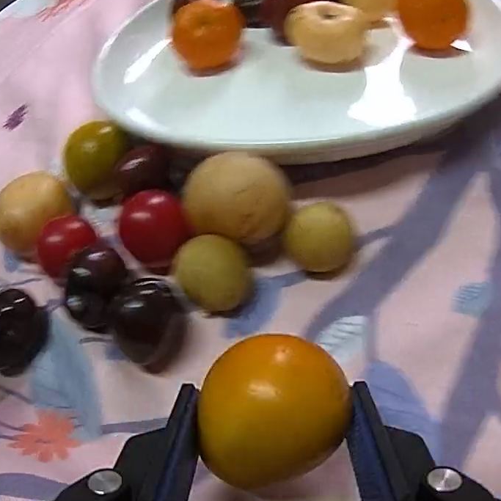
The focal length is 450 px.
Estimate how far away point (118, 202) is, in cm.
21.0
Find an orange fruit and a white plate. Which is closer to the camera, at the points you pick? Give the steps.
Orange fruit: pixel (274, 421), depth ≈ 9.5 cm
White plate: pixel (252, 111), depth ≈ 22.7 cm
Depths: 9.5 < 22.7
Closer to the camera: orange fruit
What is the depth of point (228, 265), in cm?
15.8
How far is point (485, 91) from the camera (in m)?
0.17
